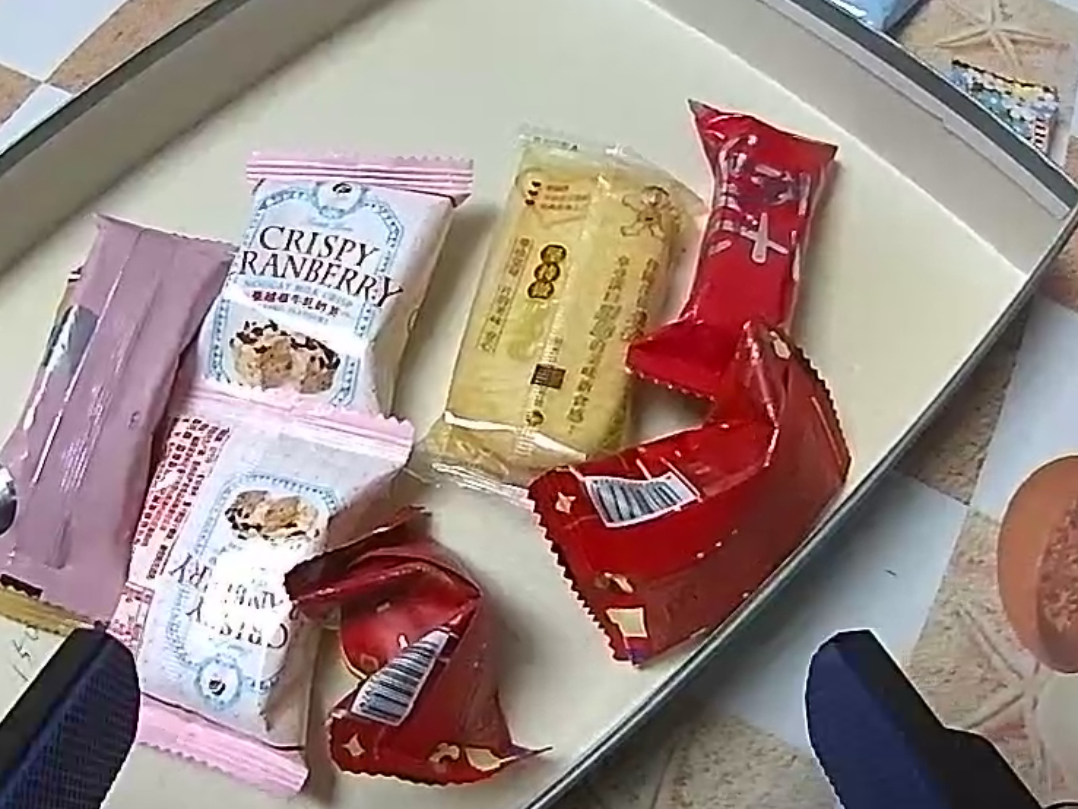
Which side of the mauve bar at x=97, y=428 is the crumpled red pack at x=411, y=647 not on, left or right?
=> left
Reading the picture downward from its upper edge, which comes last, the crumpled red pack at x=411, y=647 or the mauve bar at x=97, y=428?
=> the crumpled red pack
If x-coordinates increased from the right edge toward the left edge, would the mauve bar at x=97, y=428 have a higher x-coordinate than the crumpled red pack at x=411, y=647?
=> yes
